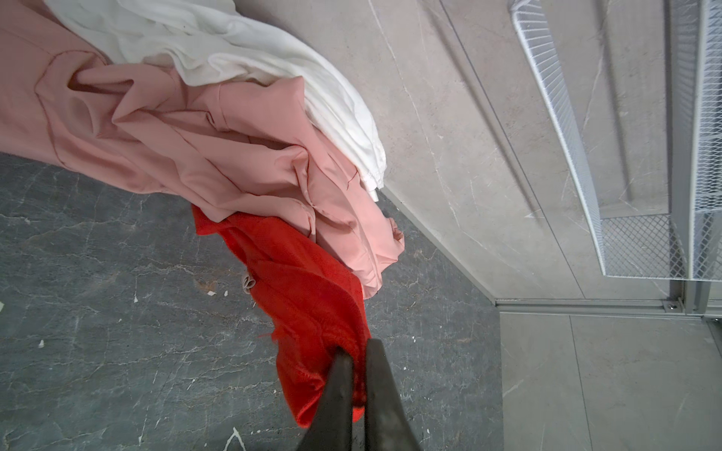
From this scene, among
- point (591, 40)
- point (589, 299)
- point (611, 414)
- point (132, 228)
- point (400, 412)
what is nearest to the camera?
point (400, 412)

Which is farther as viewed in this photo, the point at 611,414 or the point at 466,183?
the point at 611,414

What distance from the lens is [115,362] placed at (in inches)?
7.99

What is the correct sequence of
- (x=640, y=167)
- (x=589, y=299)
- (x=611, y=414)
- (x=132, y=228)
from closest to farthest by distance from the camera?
(x=132, y=228) → (x=640, y=167) → (x=611, y=414) → (x=589, y=299)

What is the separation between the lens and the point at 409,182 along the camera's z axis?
517 millimetres

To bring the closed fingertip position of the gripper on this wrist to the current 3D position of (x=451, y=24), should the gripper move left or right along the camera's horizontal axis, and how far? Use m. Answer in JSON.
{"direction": "right", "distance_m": 0.104}

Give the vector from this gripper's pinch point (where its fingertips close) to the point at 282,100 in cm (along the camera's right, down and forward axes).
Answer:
(-6.3, -13.6, 11.0)

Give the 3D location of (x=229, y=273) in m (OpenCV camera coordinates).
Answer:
(-0.143, 0.060, 0.276)

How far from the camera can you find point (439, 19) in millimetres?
289

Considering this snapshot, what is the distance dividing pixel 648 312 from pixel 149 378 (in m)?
1.016

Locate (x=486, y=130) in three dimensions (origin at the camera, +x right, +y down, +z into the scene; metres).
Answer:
(0.190, -0.119, 0.384)

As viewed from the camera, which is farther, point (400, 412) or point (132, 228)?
point (132, 228)

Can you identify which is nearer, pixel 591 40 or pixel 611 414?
pixel 591 40

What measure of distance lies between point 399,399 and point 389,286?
40.2 centimetres

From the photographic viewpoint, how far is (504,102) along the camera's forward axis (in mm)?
345

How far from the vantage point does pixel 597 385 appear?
2.137 feet

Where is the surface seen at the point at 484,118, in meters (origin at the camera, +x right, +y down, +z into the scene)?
(0.181, -0.131, 0.369)

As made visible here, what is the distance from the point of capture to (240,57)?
8.14 inches

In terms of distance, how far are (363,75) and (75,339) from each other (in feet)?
1.284

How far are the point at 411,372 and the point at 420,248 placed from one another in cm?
22.6

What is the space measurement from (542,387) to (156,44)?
40.83 inches

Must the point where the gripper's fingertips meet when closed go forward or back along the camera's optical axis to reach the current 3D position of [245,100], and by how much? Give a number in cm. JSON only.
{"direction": "forward", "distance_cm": 10.5}

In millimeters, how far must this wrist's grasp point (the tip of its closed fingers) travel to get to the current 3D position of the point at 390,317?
377

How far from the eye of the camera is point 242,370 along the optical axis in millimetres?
266

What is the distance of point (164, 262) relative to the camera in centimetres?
23.7

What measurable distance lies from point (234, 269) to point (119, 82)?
0.588 ft

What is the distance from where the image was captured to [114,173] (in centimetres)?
19.8
